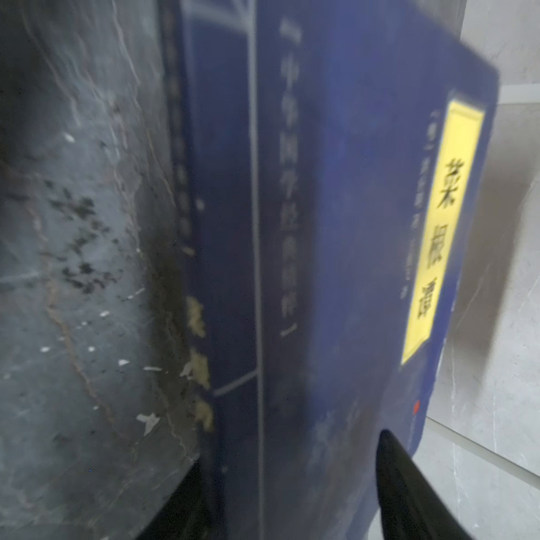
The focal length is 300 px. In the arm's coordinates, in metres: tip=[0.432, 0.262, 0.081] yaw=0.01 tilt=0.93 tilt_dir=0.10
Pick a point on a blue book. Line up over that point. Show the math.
Blue book: pixel (333, 102)
Going straight down, the gripper lands at: (176, 357)
Offset right in the picture: about -0.001 m
Offset up in the picture: about 0.088 m
Picture right, in the arm's axes = (cos(yaw), sin(yaw)) = (cos(0.01), sin(0.01)) = (1.000, 0.010)
Picture up, in the arm's axes = (-sin(yaw), cos(yaw)) = (-0.010, 1.000)
Move = offset right * picture right + offset up * picture up = -0.001 * (1.000, 0.010) + 0.088 * (-0.010, 1.000) = (-0.002, 0.088) m
Goal = tip + move = (0.432, 0.262) + (-0.002, 0.088) = (0.430, 0.350) m
Distance to move = sqrt((-0.002)^2 + 0.088^2) = 0.088 m
Lined up already (within 0.02 m)? 0.088 >= 0.02, so no
